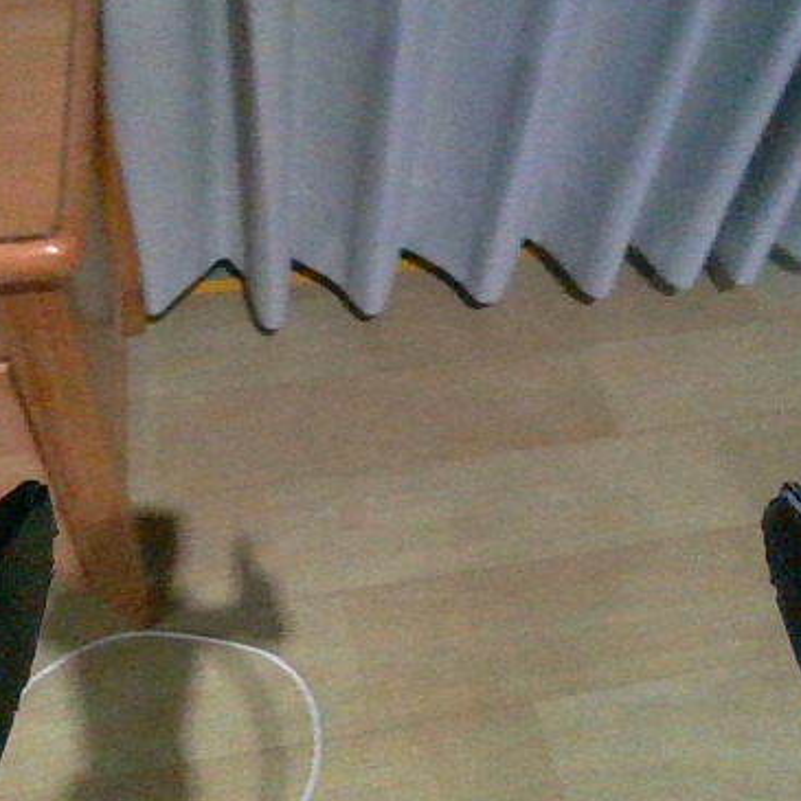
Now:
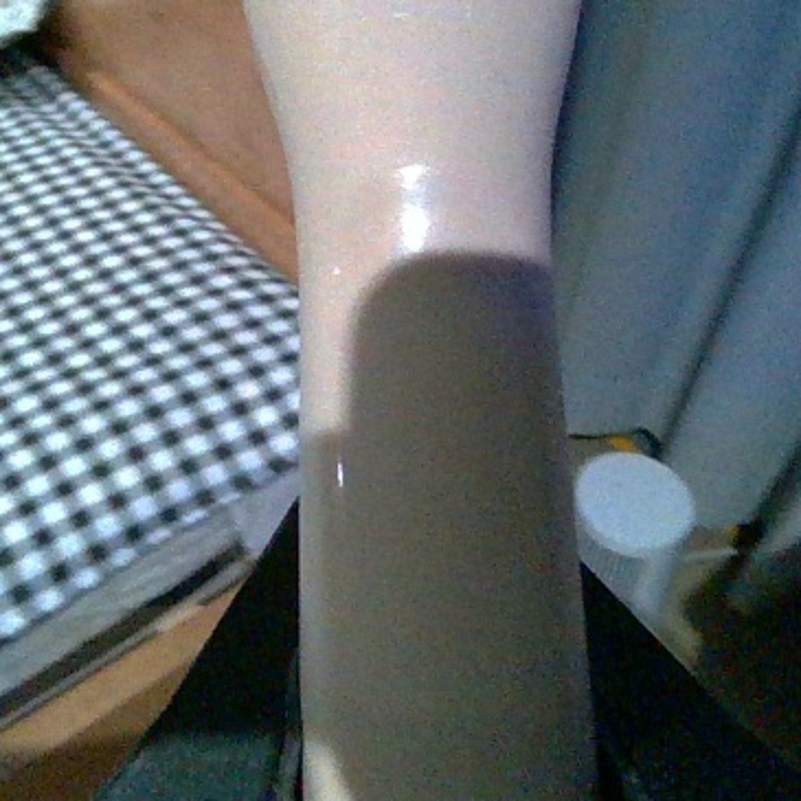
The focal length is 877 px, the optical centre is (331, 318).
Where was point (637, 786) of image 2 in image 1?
on the gripper
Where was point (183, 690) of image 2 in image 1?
on the gripper
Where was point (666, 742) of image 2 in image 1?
on the gripper
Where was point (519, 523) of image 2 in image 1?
on the gripper
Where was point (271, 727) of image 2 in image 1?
on the gripper
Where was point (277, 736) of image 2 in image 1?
on the gripper
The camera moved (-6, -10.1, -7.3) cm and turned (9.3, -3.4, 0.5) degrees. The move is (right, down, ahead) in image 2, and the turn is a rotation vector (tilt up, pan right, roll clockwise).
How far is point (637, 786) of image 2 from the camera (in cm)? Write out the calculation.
Match in image 1: it moves with the camera, so can't triangulate
Depth: about 6.3 cm
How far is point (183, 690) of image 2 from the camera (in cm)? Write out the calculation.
Match in image 1: it moves with the camera, so can't triangulate
Depth: about 7.0 cm
